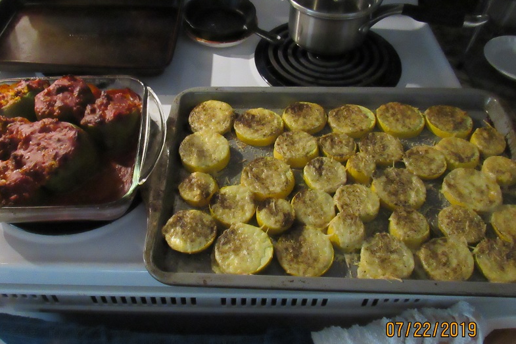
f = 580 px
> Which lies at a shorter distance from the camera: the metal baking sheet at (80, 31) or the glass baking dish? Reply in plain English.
The glass baking dish is closest.
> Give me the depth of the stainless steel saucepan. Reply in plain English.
The stainless steel saucepan sits about 92.7 cm away.
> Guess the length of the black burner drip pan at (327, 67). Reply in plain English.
It measures roughly 23.3 cm.
